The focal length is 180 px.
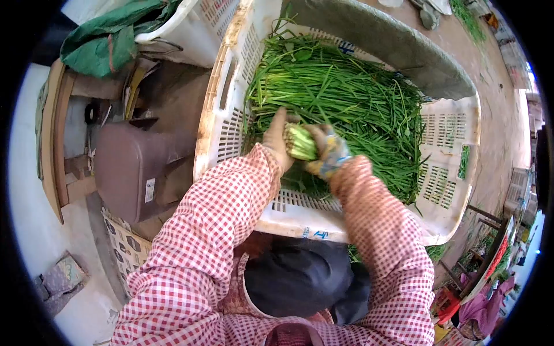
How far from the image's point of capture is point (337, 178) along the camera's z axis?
311 mm

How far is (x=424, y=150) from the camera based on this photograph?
0.493 m

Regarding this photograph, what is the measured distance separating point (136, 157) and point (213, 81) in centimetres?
28.9

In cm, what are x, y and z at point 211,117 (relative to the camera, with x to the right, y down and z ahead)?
(-10.7, -8.2, 26.0)

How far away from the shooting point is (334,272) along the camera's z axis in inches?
8.15

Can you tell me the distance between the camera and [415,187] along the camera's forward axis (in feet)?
1.637

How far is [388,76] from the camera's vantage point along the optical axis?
1.453ft

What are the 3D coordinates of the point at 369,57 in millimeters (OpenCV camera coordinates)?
(266, -329, 394)

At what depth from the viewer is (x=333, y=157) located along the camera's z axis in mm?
324

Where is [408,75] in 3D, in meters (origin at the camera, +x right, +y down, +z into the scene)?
(0.407, -0.295, 0.384)

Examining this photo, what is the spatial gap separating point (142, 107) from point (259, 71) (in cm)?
64.2

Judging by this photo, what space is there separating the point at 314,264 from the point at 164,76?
2.772 feet

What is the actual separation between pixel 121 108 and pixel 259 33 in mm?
619

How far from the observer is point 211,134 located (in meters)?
0.270

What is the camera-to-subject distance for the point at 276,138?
319 millimetres

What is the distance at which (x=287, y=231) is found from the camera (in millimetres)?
291
